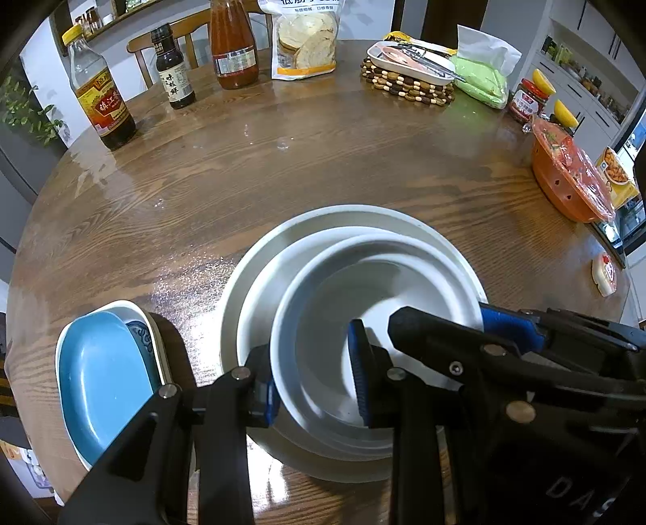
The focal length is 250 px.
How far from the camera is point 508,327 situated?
0.082m

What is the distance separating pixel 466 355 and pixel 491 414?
27 mm

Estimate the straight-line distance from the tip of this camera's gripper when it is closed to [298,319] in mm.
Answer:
47

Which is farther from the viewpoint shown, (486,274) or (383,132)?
(383,132)

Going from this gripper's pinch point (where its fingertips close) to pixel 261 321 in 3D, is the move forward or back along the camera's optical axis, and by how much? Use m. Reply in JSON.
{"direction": "back", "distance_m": 0.024}

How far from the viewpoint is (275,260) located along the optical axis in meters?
0.113

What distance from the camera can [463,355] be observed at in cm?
6.2

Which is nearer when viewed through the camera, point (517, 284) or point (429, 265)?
point (429, 265)

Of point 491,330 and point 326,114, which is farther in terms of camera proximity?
point 326,114

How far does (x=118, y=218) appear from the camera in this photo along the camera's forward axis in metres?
0.201

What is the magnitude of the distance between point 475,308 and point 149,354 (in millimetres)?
181

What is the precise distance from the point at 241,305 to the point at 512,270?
0.228 m

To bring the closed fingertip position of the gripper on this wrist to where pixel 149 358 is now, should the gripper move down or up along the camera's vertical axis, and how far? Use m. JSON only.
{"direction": "down", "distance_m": 0.024}

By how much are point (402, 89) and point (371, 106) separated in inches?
2.92

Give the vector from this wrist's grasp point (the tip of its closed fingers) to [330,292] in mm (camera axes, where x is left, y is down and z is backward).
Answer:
(-3, -22, 22)

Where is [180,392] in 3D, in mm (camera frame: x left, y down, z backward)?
(48, 43, -64)

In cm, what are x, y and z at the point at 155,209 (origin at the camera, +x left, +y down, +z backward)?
(17.0, -5.5, -20.4)

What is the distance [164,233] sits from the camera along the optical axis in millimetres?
193

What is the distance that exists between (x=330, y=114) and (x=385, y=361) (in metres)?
0.287

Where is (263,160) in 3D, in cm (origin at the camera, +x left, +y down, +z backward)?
(6.0, -10.4, -22.8)

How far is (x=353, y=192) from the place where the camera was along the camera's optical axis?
21.2cm

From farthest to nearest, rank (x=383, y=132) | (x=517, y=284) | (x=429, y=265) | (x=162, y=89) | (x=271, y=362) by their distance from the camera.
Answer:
1. (x=162, y=89)
2. (x=383, y=132)
3. (x=517, y=284)
4. (x=429, y=265)
5. (x=271, y=362)

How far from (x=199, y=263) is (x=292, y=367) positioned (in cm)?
13.8

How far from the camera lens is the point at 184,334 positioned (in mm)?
157

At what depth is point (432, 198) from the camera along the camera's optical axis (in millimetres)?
212

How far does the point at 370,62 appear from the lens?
29.7cm

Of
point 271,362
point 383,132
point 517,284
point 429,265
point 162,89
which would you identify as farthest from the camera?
point 162,89
